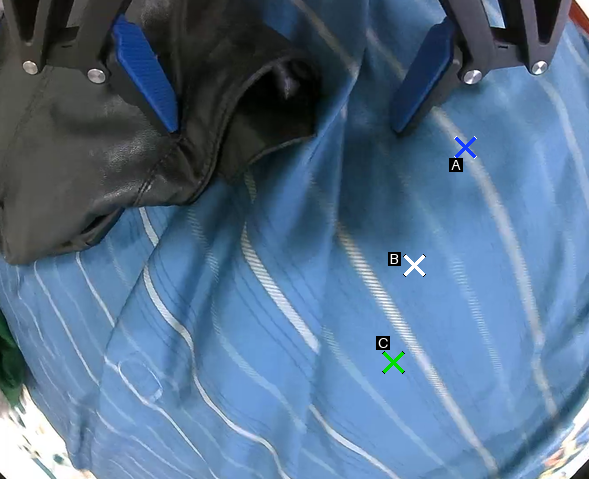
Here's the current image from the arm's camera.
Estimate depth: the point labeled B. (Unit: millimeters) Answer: 99
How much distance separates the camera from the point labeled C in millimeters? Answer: 105
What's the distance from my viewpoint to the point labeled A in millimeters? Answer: 90
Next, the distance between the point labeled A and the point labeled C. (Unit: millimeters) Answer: 95
